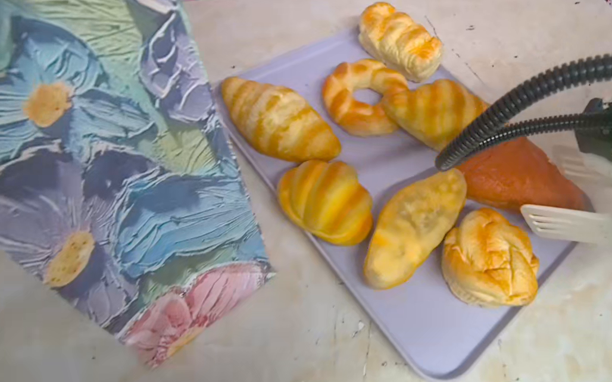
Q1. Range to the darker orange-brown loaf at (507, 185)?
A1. Estimated at 14.4 inches.

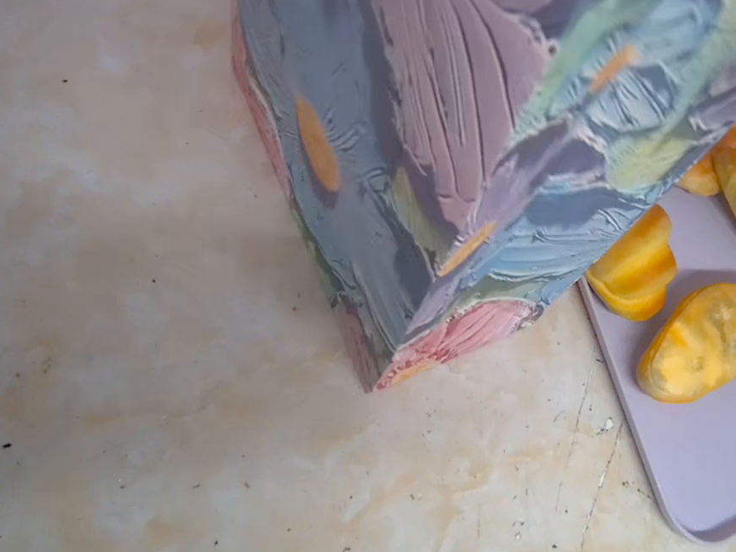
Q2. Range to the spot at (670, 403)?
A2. Estimated at 13.3 inches.

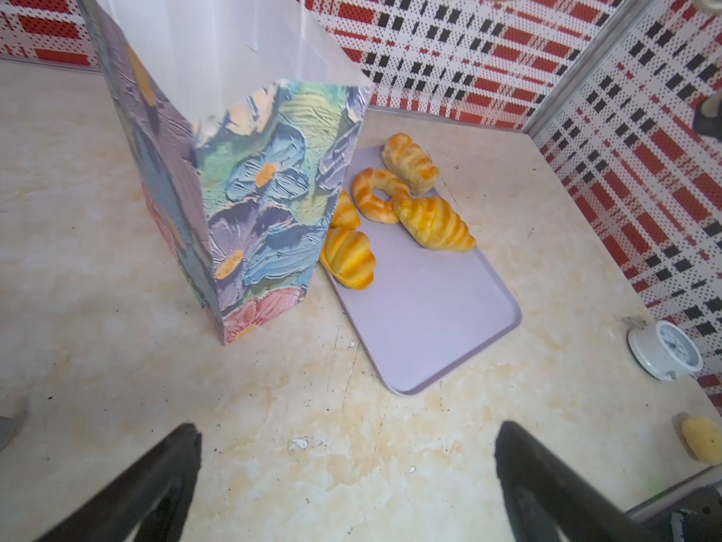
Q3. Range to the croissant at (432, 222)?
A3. Estimated at 18.0 inches.

